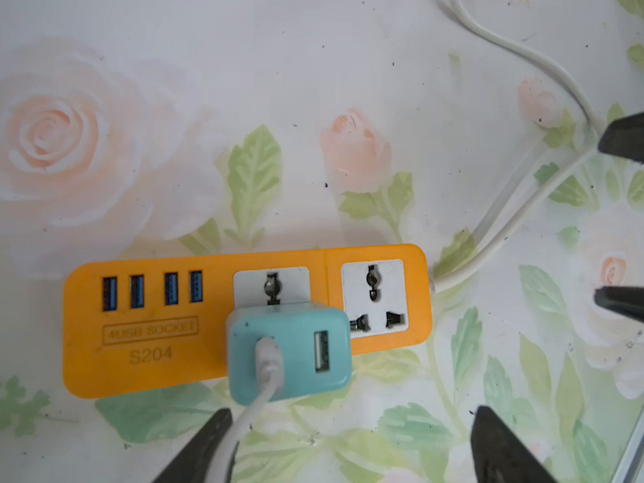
Of two statements, 'the orange power strip at (152, 346) is left of the centre' and 'the orange power strip at (152, 346) is right of the centre', which is false, the second or the first?
Answer:
the second
Which edge of the image, right or left, should be trimmed inward to remove the teal charger at (308, 329) while keeping the orange power strip at (152, 346)?
Answer:
right
